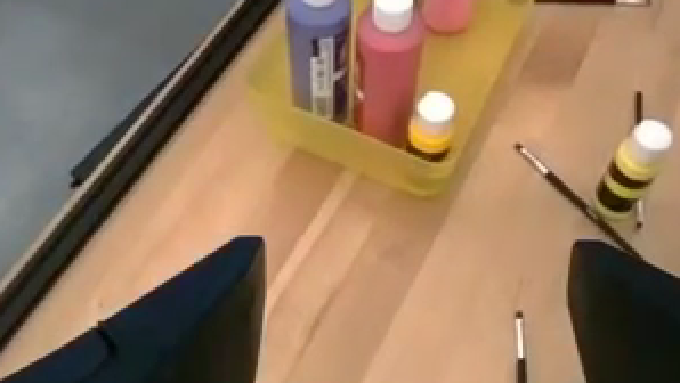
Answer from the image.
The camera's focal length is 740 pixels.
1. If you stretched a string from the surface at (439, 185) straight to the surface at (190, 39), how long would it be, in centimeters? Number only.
134.6
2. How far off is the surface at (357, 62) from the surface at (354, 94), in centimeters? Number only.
4.9
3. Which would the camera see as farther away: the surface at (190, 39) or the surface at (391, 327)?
surface at (190, 39)
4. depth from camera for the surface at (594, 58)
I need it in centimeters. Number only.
68.4
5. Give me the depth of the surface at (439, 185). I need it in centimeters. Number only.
58.6
